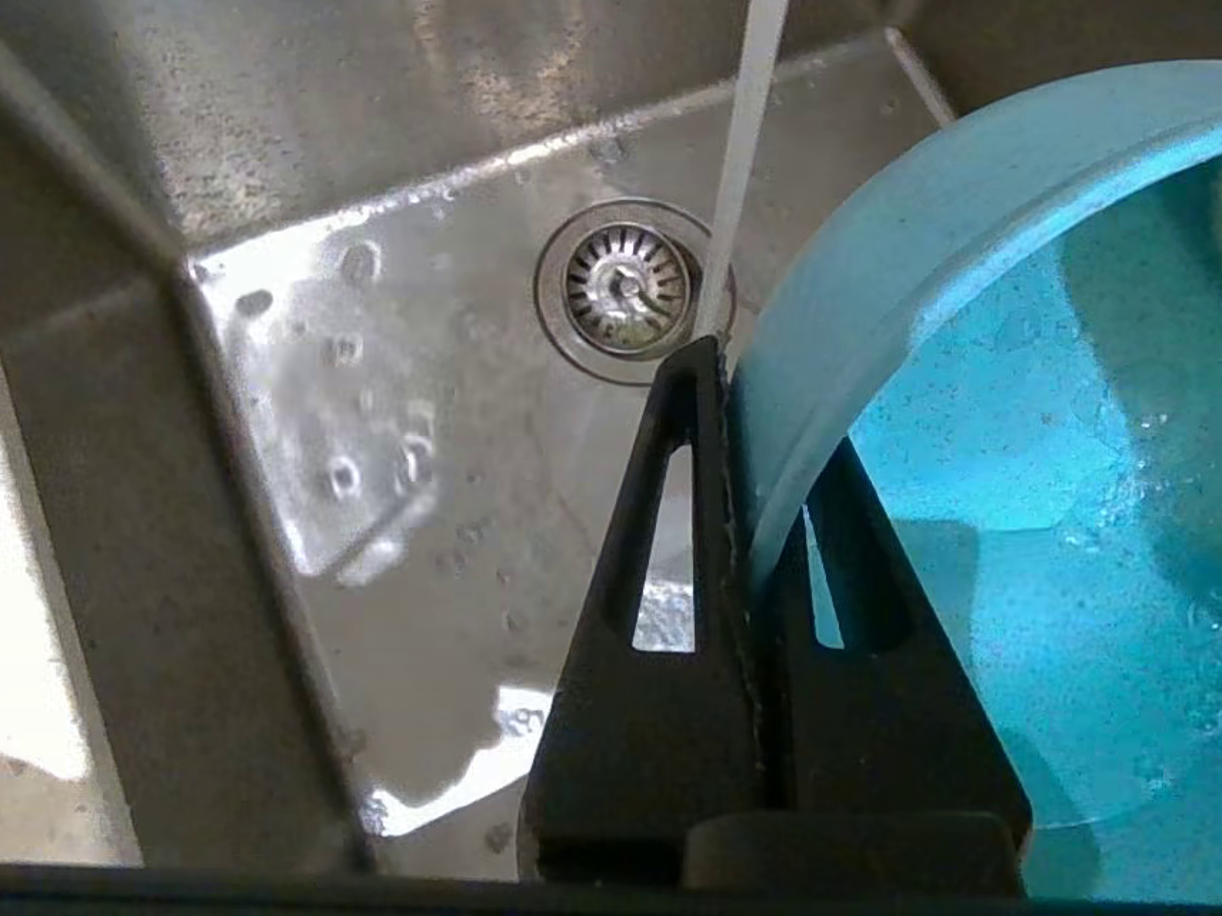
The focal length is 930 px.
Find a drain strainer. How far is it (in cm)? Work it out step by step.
Location: (621, 256)
Edges: (602, 378), (632, 200)
Span in the image = sqrt((632 - 602)^2 + (378 - 200)^2) = 181 px
Actual span ≈ 11.1 cm
Distance from the camera = focal length * actual span / span in the image = 930 * 11.1 / 181 = 57.0 cm
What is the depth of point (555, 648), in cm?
48.6
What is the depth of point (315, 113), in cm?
45.1
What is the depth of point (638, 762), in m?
0.075
